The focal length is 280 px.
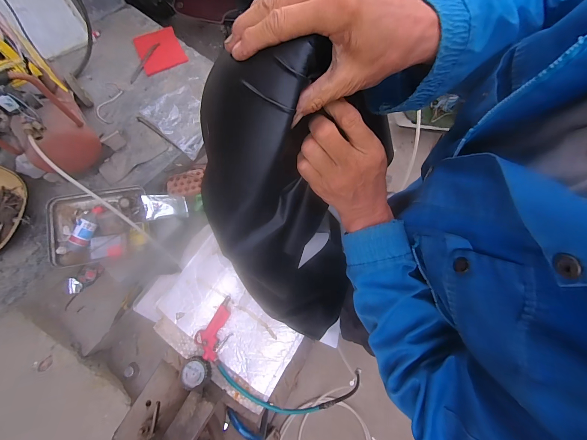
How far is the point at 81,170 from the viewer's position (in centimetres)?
116.2

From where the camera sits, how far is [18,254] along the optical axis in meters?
1.085

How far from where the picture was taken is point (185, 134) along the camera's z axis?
4.133ft

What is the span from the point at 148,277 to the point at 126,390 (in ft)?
1.413

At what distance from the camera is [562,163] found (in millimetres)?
190

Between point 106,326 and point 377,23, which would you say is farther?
point 106,326

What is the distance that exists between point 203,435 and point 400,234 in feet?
1.976

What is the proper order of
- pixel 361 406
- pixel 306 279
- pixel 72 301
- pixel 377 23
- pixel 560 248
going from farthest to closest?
pixel 361 406, pixel 72 301, pixel 306 279, pixel 377 23, pixel 560 248

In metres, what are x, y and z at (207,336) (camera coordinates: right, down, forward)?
(-0.213, 0.288, 0.688)

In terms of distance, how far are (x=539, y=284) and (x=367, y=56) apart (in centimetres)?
21.2

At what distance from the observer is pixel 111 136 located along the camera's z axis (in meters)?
1.197

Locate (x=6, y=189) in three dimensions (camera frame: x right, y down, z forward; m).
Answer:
(-1.187, -0.125, 1.148)

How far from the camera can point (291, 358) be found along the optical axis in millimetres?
665

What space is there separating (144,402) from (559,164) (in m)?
0.862

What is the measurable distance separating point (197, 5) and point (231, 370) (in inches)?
86.46

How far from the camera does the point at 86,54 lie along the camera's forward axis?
4.879 feet

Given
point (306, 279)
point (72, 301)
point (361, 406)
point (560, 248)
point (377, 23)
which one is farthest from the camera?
point (361, 406)

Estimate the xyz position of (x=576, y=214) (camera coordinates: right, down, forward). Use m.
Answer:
(0.152, -0.003, 0.149)

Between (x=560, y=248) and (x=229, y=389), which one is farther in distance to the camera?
(x=229, y=389)

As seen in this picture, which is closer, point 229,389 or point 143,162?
point 229,389

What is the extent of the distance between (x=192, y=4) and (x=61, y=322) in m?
1.986

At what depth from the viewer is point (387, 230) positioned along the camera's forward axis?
0.322m

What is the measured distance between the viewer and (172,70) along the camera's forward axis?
141.0cm
